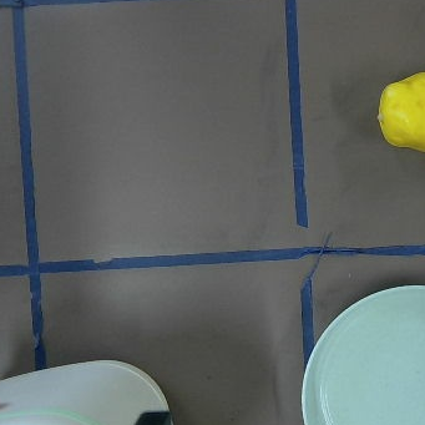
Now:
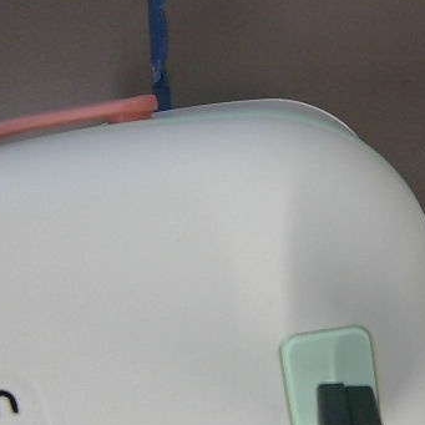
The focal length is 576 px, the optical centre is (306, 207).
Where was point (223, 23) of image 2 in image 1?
[76, 309]
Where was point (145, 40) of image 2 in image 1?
[29, 322]
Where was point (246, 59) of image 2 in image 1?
[91, 330]
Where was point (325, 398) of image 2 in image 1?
on the gripper
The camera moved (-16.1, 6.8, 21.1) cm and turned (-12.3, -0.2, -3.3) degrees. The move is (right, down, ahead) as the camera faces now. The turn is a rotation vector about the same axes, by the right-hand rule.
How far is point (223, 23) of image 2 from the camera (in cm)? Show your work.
Same point in image 1: (76, 309)
Lens distortion: small
With the camera's turn undone = (76, 309) rotated by (12.3, 0.2, 3.3) degrees = (79, 171)
Shift in y = 171 - 23 = 148 px
Pixels from centre = 171 - 207 = -36 px
Depth = (focal length * move down - pixels from centre * move ahead) / shift = (576 * 6.8 - (-36) * 21.1) / 148 = (3916.8 - (-759.6)) / 148 = 4676.4 / 148 = 31.6 cm
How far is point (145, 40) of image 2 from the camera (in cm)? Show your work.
Same point in image 1: (29, 322)
Lens distortion: small
With the camera's turn undone = (29, 322) rotated by (12.3, 0.2, 3.3) degrees = (33, 181)
Shift in y = 181 - 40 = 141 px
Pixels from centre = 181 - 207 = -26 px
Depth = (focal length * move down - pixels from centre * move ahead) / shift = (576 * 6.8 - (-26) * 21.1) / 141 = (3916.8 - (-548.6)) / 141 = 4465.4 / 141 = 31.7 cm
